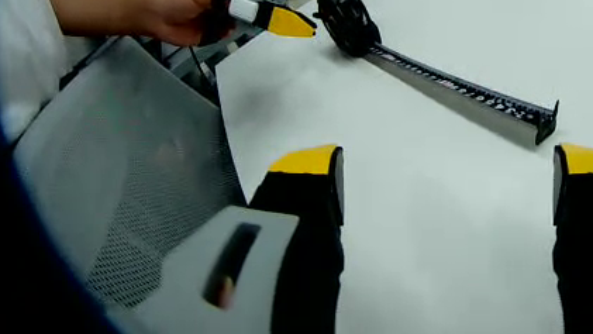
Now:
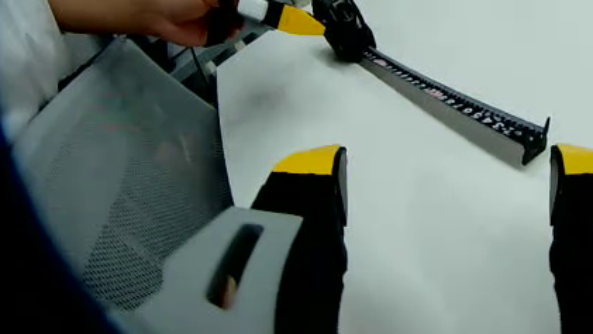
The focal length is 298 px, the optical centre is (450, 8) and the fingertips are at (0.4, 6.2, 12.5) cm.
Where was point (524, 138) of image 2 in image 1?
[536, 120]
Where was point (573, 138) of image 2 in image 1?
[577, 136]
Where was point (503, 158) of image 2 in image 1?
[516, 140]
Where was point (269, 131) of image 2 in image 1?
[273, 129]
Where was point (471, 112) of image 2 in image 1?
[483, 99]
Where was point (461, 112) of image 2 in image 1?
[473, 99]
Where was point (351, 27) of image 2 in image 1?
[357, 23]
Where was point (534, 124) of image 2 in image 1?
[544, 108]
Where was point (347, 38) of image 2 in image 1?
[353, 34]
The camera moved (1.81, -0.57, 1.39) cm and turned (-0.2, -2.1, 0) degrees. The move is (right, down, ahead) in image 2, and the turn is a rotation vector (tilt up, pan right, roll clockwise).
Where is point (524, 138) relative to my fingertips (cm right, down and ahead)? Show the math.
In image 1: (536, 120)
Lens distortion: significant, but it mostly cancels in the depth
With the camera's turn undone = (536, 120) rotated by (0.2, 2.1, 0) degrees = (548, 120)
Parallax in x = 548 - 524 = 24 px
Pixels from centre = 548 - 450 = 98 px
Depth = (focal length · move right - pixels from centre · move ahead) / parallax = (298 · 1.81 - 98 · 1.39) / 24 = (539.38 - 136.22) / 24 = 403.16 / 24 = 16.8 cm
Right of the camera ≈ 4.6 cm
Down from the camera ≈ 8.1 cm
Offset = (right, down, depth) - fingertips = (4.6, 8.1, 16.8) - (0.4, 6.2, 12.5) = (4.2, 1.9, 4.3) cm
Between the fingers? no
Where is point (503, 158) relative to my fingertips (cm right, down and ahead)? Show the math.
In image 1: (516, 140)
Lens distortion: too large to triangulate
Estimated depth ≈ 17.4 cm
Right of the camera ≈ 3.5 cm
Down from the camera ≈ 9.8 cm
Offset = (right, down, depth) - fingertips = (3.5, 9.8, 17.4) - (0.4, 6.2, 12.5) = (3.1, 3.6, 4.9) cm
Between the fingers? no
